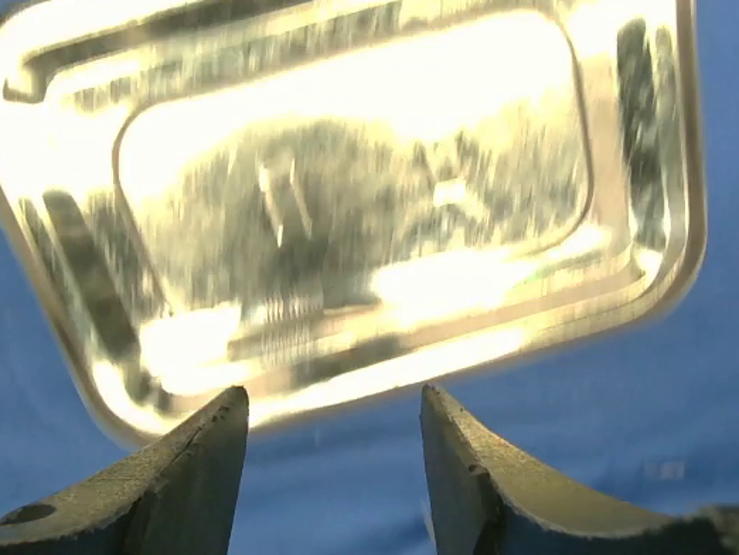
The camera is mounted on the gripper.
Seen from the camera, point (10, 206) lies at a depth of 19.2 cm.
As far as I can tell, point (268, 58) is 19.1 cm from the camera.
The direct distance between point (691, 113) and point (145, 305) works out to 21.7 cm.
The depth at point (145, 305) is 20.7 cm.
